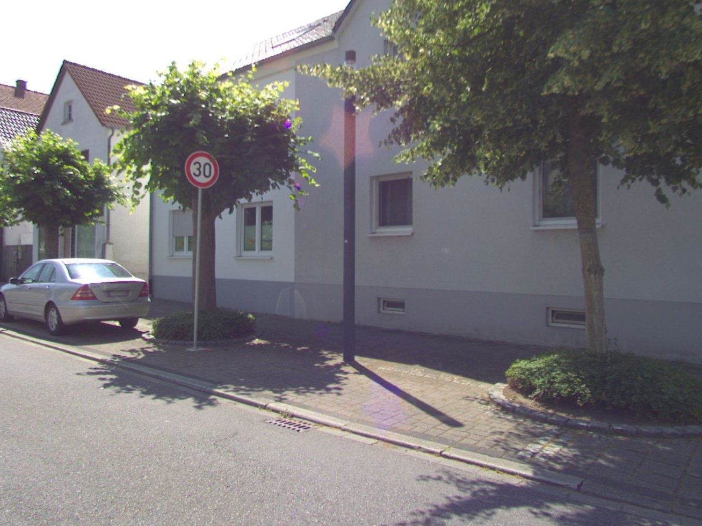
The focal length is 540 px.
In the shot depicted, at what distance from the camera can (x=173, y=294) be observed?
16217mm

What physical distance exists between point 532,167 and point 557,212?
3.83 meters

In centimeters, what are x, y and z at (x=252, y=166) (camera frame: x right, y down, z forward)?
(-169, -160, 899)

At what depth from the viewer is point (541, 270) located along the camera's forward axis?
30.9 feet

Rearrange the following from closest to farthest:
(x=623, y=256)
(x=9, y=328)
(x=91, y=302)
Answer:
(x=623, y=256) < (x=91, y=302) < (x=9, y=328)

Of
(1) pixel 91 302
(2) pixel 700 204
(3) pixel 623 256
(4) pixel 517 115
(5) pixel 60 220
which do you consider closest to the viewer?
(4) pixel 517 115

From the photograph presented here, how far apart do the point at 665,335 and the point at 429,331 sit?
385 centimetres

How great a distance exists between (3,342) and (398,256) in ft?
24.6

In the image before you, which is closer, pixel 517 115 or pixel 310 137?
pixel 517 115

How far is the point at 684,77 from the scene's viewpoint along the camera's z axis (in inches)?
163

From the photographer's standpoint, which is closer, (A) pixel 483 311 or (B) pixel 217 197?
(B) pixel 217 197

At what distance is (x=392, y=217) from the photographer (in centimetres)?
1179

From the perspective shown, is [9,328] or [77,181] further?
[77,181]

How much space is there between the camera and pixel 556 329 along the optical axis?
9.29 m

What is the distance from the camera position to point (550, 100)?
464 centimetres

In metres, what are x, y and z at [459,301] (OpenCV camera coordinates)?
(2.02, 0.70, 10.32)

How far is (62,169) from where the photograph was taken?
1346 cm

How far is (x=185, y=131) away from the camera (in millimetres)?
8668

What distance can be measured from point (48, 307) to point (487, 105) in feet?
28.2

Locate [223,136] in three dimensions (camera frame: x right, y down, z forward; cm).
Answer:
(-215, -209, 884)

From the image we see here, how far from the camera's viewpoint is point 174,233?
54.0 feet

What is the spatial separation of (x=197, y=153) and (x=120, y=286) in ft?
10.1

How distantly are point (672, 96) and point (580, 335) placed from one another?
552 centimetres
